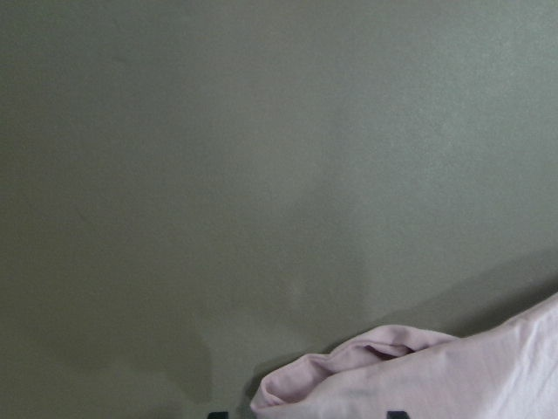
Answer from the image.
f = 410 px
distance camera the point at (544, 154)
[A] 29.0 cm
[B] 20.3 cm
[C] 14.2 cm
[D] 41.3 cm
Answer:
B
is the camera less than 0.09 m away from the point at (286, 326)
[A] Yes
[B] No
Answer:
B
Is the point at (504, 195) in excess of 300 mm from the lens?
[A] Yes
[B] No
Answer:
B
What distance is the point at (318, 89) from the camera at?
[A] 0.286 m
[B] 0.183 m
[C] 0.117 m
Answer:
B
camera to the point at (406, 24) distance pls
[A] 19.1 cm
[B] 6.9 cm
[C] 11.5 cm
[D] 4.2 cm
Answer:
A
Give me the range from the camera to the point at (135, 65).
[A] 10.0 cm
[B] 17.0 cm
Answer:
B
